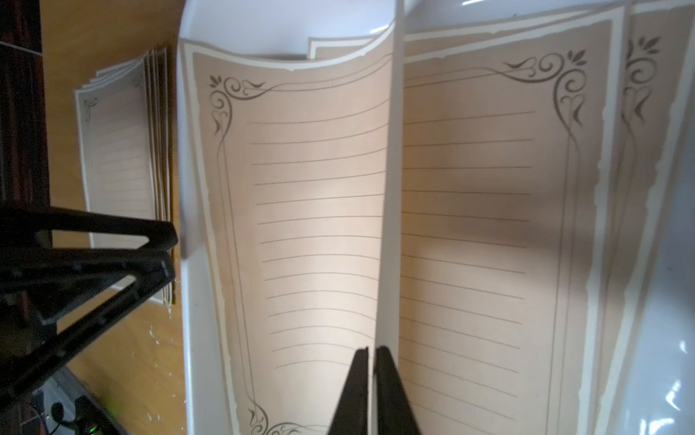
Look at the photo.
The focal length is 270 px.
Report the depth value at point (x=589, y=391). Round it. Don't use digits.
eleven centimetres

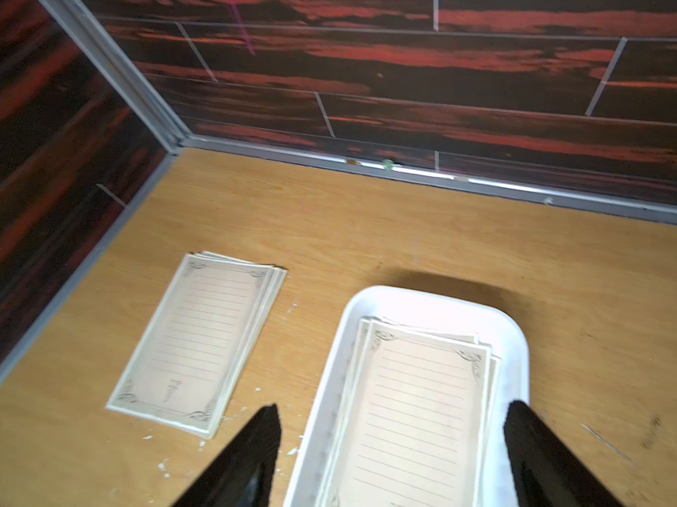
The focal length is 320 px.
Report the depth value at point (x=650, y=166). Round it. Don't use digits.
forty-one centimetres

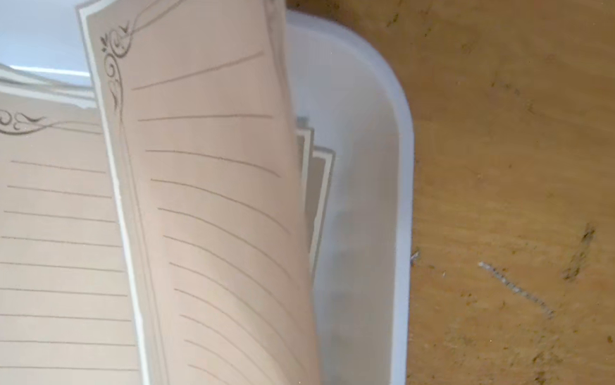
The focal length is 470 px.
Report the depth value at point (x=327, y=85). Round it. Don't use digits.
twenty-five centimetres

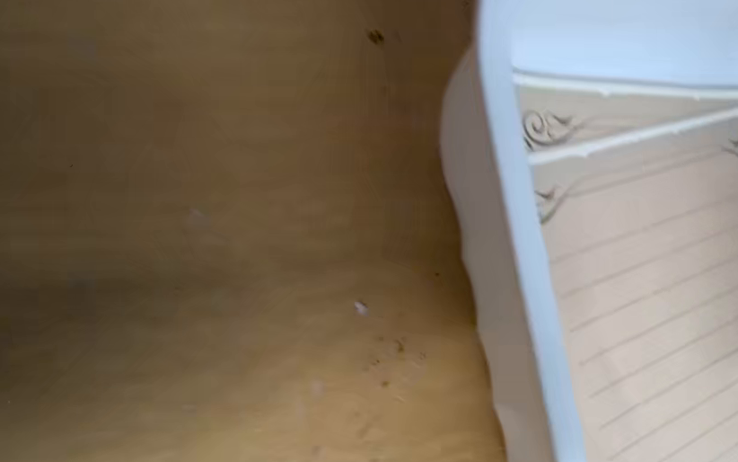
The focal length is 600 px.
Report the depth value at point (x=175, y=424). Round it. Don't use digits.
seventeen centimetres

